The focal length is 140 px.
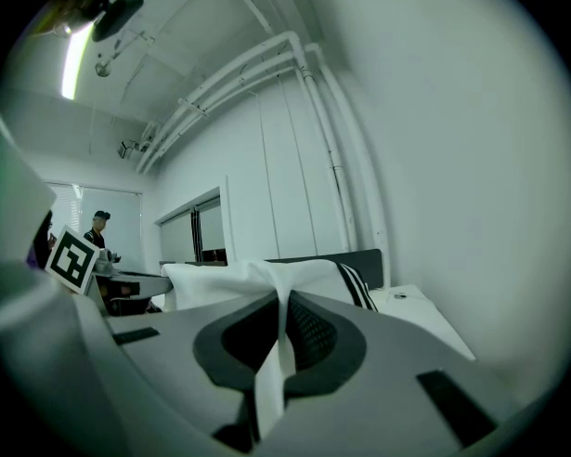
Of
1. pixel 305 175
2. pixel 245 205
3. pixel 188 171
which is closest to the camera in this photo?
pixel 305 175

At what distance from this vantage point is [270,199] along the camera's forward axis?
1.118 meters

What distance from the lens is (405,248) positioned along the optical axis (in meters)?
0.740

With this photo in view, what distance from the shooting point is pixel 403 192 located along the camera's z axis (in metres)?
0.732

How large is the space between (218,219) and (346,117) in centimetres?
163.7

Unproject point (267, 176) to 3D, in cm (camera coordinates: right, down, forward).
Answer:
(-14.9, -43.9, 112.5)

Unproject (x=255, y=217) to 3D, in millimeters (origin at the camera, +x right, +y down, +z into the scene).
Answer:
(-254, -91, 1183)

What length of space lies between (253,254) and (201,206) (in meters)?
1.149

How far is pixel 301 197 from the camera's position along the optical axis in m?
1.014

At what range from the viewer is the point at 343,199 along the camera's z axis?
831 millimetres

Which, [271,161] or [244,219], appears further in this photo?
[244,219]

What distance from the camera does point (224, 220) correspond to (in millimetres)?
1306

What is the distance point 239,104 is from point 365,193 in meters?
1.685

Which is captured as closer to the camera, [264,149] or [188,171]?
[264,149]

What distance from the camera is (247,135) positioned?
120.8cm

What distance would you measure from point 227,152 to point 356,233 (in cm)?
143.2

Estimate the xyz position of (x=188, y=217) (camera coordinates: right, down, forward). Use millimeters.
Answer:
(-1393, -143, 1801)

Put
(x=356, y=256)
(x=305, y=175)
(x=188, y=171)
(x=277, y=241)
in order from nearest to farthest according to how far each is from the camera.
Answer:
(x=356, y=256)
(x=305, y=175)
(x=277, y=241)
(x=188, y=171)

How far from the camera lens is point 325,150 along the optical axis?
0.855m

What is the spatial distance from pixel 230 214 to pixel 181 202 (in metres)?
1.036

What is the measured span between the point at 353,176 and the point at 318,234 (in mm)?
472

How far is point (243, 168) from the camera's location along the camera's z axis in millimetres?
1228

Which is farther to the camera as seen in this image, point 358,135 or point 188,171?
point 188,171
